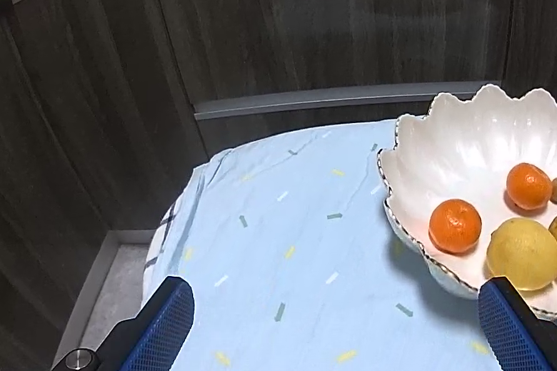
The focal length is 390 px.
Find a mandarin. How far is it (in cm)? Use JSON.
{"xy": [456, 225], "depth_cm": 29.9}
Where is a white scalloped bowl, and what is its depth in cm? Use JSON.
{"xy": [456, 152], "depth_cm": 39.4}
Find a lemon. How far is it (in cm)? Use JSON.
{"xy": [522, 251], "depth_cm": 25.3}
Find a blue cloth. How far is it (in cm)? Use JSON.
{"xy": [324, 350], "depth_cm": 26.6}
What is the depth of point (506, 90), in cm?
66.4
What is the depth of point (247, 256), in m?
0.338
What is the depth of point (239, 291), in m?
0.308
